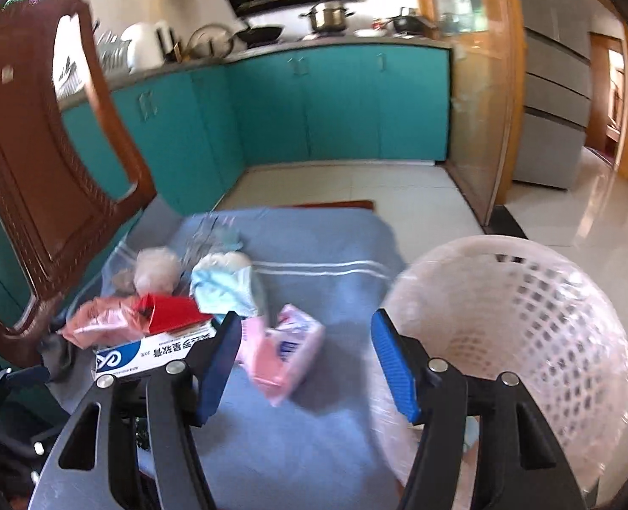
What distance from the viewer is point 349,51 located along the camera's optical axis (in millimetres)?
1046

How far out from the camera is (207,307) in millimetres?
223

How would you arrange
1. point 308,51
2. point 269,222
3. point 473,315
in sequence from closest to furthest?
point 473,315, point 269,222, point 308,51

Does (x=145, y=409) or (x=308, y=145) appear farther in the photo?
(x=308, y=145)

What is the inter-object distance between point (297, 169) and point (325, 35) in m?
0.89

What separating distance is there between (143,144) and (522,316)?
1082 millimetres

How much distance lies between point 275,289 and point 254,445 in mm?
164

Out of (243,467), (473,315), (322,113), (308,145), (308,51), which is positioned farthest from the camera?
(308,145)

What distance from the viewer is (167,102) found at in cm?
78.8

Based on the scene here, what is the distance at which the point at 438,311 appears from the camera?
227mm

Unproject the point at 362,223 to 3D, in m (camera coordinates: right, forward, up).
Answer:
(0.064, 0.339, 0.042)

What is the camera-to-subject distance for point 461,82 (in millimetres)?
953

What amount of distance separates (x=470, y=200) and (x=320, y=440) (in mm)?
1264

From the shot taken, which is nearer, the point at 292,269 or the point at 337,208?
the point at 292,269

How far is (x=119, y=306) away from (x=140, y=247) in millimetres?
168

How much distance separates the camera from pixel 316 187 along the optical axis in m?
1.35

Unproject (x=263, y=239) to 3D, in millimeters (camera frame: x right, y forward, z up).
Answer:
(-67, 344, 21)

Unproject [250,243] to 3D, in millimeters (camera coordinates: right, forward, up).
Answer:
(-85, 344, 16)

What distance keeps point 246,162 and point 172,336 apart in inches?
60.97

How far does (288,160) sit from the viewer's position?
1544 mm

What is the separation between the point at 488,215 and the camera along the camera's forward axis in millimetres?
924

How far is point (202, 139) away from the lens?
1074 mm
